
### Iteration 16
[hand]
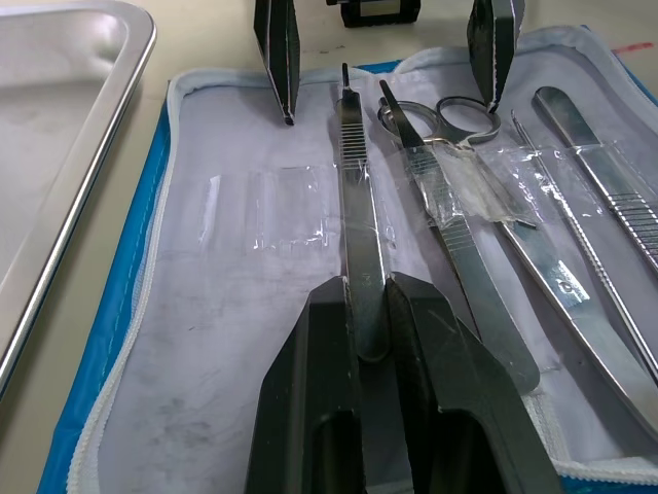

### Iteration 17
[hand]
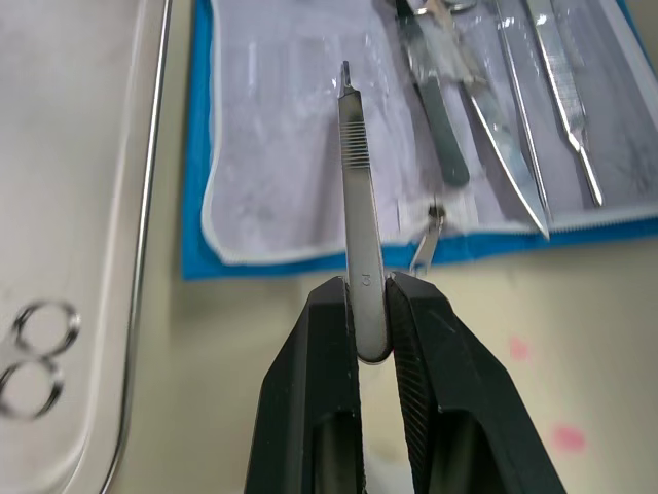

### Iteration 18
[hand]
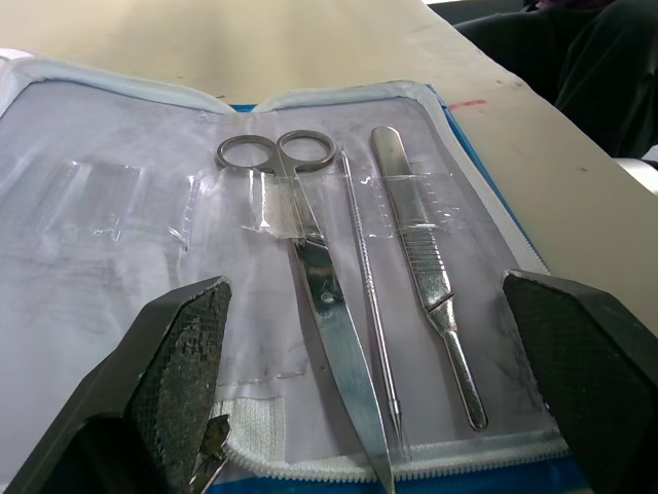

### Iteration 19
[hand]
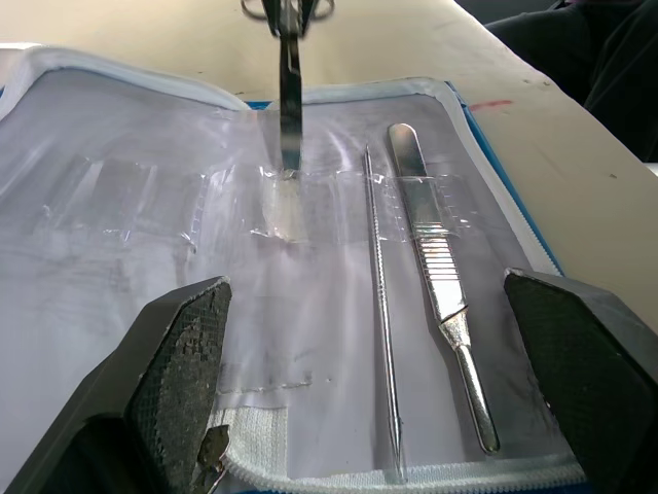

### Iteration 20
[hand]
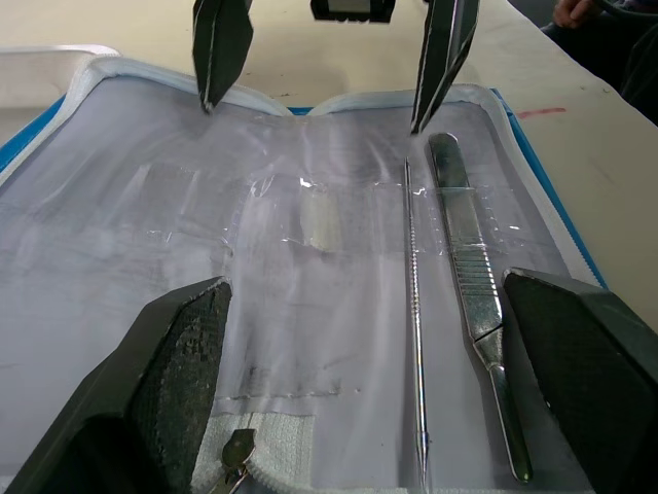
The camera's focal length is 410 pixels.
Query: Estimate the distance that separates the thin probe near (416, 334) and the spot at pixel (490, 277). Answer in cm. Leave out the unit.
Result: 2.5
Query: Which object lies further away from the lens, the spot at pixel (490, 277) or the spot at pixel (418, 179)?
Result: spot at pixel (418, 179)
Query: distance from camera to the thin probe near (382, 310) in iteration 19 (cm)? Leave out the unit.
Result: 10.0
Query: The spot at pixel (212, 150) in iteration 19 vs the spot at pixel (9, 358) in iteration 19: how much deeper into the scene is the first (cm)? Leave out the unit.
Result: 5.8
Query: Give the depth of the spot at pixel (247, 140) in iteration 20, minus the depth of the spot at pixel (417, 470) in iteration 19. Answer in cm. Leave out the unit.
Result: 7.5
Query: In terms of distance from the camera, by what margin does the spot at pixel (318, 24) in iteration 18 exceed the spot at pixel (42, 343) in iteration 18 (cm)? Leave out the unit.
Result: 18.6
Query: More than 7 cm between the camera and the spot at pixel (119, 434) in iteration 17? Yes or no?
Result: Yes.
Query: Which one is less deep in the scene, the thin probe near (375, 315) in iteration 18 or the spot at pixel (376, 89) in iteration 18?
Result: thin probe near (375, 315) in iteration 18
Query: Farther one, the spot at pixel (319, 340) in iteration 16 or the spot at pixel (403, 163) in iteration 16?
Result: spot at pixel (403, 163) in iteration 16
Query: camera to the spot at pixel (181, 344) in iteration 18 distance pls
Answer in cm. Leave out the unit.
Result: 7.0
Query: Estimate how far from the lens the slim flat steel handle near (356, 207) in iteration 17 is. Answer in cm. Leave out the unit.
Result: 11.3
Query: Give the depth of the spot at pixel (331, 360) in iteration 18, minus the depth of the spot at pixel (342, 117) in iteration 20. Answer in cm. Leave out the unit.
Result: -6.7
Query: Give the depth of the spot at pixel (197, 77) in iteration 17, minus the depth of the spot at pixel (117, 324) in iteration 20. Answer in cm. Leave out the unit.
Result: 7.8
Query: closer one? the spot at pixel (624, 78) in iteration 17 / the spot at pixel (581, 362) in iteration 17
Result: spot at pixel (581, 362) in iteration 17
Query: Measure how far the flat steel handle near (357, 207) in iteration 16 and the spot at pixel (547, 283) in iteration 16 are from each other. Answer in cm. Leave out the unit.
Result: 5.5
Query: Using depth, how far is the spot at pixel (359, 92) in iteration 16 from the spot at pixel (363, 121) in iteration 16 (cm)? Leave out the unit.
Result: 2.0
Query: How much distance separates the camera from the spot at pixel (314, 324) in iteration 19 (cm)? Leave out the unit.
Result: 9.8
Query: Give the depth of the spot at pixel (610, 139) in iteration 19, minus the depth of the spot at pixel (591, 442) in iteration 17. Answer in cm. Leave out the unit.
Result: 3.4
